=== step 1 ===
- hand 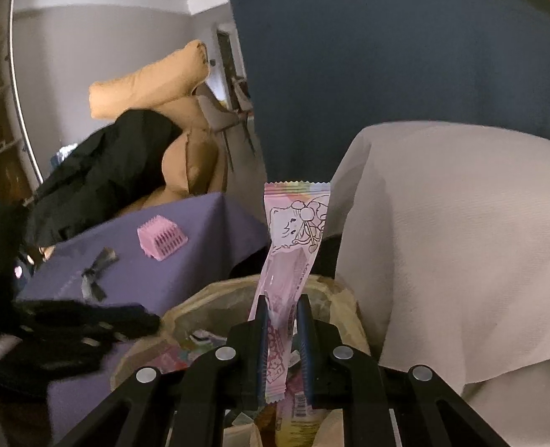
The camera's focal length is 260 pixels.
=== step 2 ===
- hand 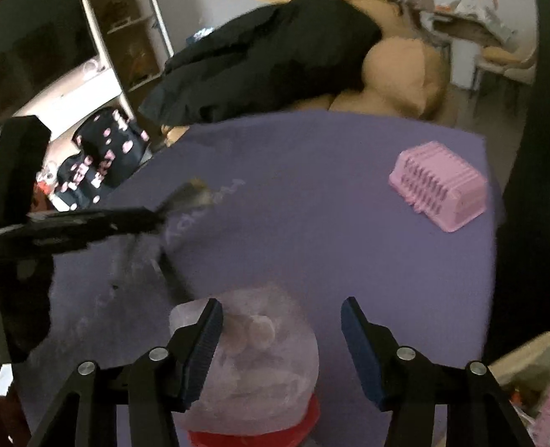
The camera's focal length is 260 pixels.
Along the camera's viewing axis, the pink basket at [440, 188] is 16.7 centimetres out.
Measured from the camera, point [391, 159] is 25.6 centimetres away.
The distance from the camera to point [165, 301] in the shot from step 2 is 19.4 centimetres.
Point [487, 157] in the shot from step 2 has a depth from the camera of 22.9 centimetres.
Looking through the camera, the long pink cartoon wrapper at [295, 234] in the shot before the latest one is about 12.0 centimetres away.
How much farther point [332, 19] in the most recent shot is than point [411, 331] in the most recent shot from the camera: 36.7 centimetres.
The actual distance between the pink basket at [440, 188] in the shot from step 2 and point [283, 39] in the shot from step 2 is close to 58.6 centimetres.
